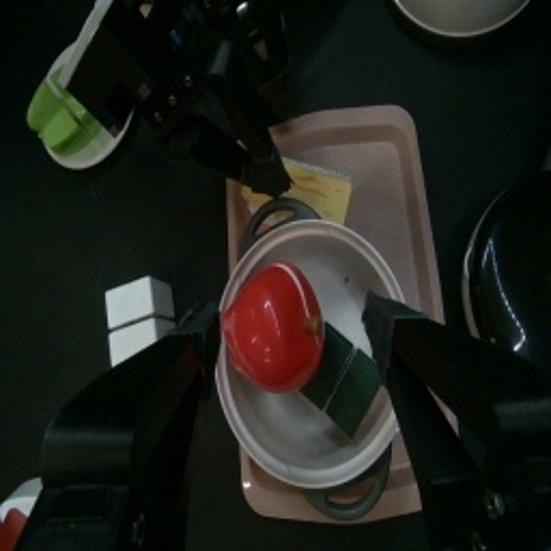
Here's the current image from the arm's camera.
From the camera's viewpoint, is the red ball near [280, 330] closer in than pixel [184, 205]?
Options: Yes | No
Yes
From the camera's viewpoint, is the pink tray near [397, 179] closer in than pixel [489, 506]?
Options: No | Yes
No
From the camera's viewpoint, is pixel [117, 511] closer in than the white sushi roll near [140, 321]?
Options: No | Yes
Yes
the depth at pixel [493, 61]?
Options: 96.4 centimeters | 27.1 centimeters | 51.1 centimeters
27.1 centimeters
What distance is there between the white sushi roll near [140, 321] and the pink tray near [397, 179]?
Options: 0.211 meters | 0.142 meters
0.211 meters
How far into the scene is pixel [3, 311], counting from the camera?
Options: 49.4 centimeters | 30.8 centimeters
30.8 centimeters
